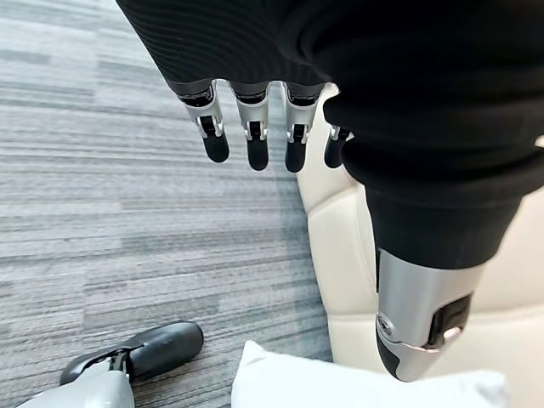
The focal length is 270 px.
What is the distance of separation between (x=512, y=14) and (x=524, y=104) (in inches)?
0.48

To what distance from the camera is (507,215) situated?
5.0 centimetres

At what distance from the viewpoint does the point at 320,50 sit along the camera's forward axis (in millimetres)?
54

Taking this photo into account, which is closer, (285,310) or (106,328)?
(106,328)

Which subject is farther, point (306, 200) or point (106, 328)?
point (306, 200)

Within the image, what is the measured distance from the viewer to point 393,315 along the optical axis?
7.5 cm

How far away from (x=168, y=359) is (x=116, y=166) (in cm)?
36.6

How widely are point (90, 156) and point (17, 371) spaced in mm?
363

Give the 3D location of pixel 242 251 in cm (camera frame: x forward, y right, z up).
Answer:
(54.7, -7.4, -6.6)

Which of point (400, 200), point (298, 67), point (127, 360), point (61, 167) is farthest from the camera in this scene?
point (61, 167)

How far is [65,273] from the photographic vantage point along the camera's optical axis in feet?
1.43

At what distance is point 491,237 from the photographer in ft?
0.17

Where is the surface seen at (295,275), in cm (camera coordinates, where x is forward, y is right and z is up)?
(57.0, 3.7, -12.2)

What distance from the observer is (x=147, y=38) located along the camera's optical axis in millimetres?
72

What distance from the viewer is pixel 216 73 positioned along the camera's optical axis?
0.08 metres

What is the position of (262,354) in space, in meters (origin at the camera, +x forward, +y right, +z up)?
(0.480, -0.029, -0.243)

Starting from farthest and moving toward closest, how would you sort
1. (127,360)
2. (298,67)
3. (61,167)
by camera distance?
(61,167) > (127,360) > (298,67)

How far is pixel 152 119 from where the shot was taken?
57.1 cm

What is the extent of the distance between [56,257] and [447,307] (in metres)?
0.55

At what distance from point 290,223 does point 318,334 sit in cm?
24.2

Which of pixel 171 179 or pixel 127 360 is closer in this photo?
pixel 127 360

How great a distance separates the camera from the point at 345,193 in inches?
16.35

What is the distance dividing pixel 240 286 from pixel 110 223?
0.870 feet
